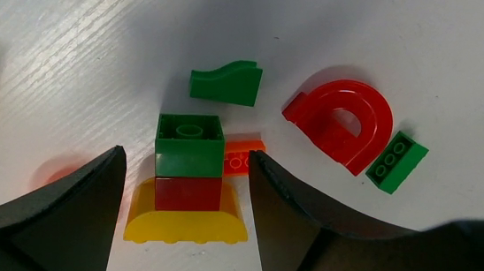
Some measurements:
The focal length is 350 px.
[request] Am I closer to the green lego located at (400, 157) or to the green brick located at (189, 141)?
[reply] green brick
